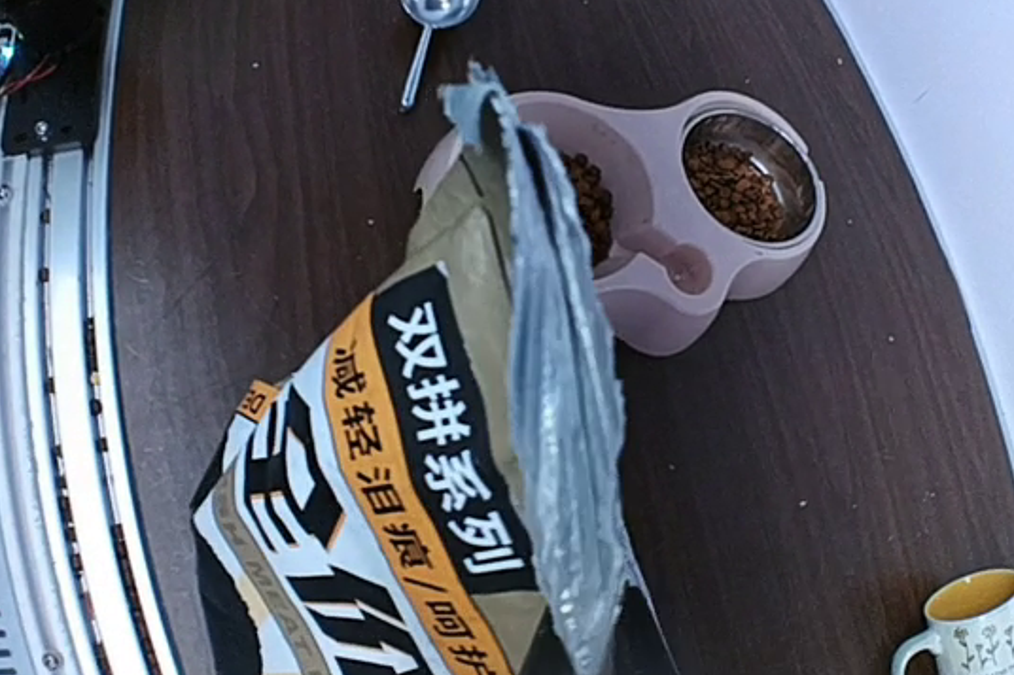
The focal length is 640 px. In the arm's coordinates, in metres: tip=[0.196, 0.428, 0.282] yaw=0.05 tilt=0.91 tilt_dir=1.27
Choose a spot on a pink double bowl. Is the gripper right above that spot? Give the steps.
Pink double bowl: pixel (678, 263)
Where the gripper would land: (403, 556)
Offset right in the picture ~ 0.154 m
Offset up in the picture ~ 0.182 m
Picture right, in the arm's axes = (cos(yaw), sin(yaw)) = (cos(0.05), sin(0.05)) = (0.999, 0.050)
Picture up, in the arm's axes = (-sin(yaw), cos(yaw)) = (-0.050, 0.999)
Move = offset right * picture right + offset up * picture up = 0.154 * (0.999, 0.050) + 0.182 * (-0.050, 0.999) = (0.145, 0.190) m
Goal = tip + move = (0.196, 0.428) + (0.145, 0.190) = (0.341, 0.618) m
Length of the move = sqrt(0.145**2 + 0.190**2) = 0.239 m
Lined up (within 0.02 m)? 0.239 >= 0.02, so no
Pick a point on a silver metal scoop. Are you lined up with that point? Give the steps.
Silver metal scoop: pixel (441, 2)
Where the gripper would land: (403, 556)
Offset right in the picture ~ -0.018 m (as if seen from straight overhead; perspective puts the point's pixel right of the landing spot)
Offset up in the picture ~ 0.347 m
Picture right, in the arm's axes = (cos(yaw), sin(yaw)) = (cos(0.05), sin(0.05)) = (0.999, 0.050)
Picture up, in the arm's axes = (-sin(yaw), cos(yaw)) = (-0.050, 0.999)
Move = offset right * picture right + offset up * picture up = -0.018 * (0.999, 0.050) + 0.347 * (-0.050, 0.999) = (-0.035, 0.346) m
Goal = tip + move = (0.196, 0.428) + (-0.035, 0.346) = (0.161, 0.774) m
Length of the move = sqrt((-0.035)**2 + 0.346**2) = 0.348 m
Lined up (within 0.02 m)? 0.348 >= 0.02, so no
